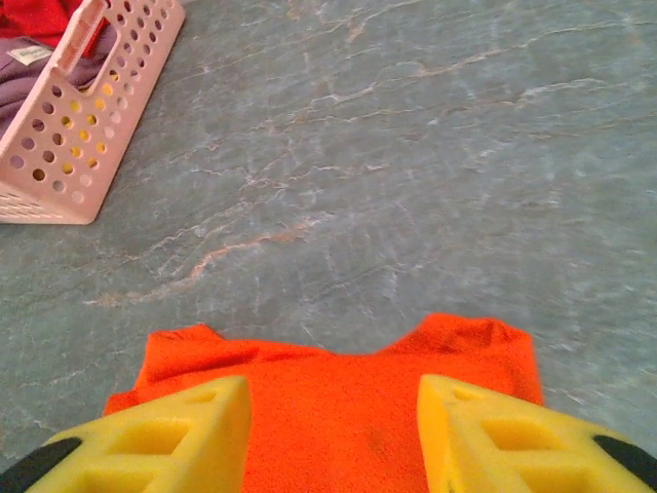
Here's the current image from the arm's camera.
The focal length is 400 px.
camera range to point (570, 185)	19.0 cm
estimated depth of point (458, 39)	25.3 cm
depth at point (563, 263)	17.7 cm
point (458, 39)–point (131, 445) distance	27.2 cm
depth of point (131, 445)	6.9 cm
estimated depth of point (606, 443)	6.2 cm
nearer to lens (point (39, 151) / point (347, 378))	Point (347, 378)
